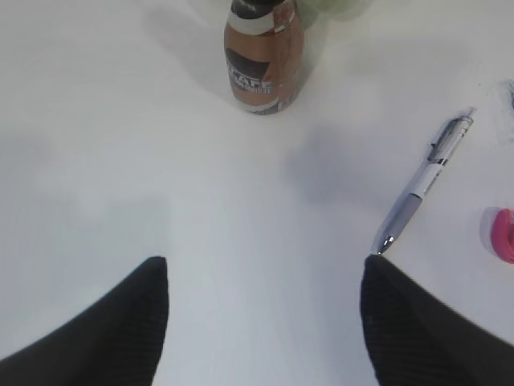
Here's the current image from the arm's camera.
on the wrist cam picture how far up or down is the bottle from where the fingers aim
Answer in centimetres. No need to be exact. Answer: up: 7 cm
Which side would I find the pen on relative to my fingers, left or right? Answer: right
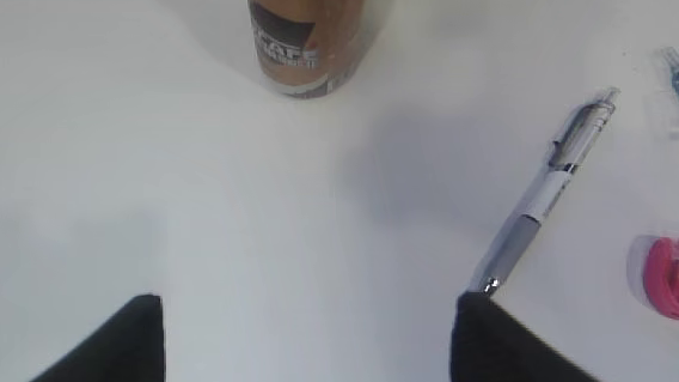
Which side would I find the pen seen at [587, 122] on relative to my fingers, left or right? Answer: right
